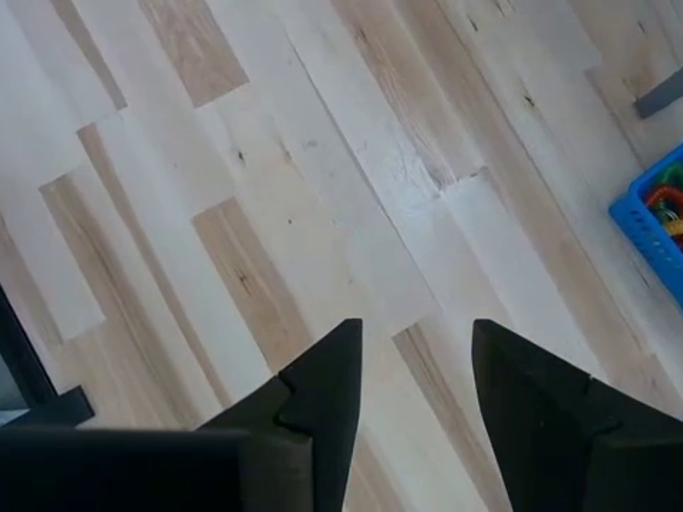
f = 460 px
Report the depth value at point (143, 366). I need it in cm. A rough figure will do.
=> 35
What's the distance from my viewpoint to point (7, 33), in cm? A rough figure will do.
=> 37
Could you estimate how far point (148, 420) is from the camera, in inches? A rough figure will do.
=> 14
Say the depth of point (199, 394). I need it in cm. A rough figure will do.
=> 35
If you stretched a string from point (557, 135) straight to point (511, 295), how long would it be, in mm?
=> 134
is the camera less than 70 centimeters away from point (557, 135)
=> Yes.
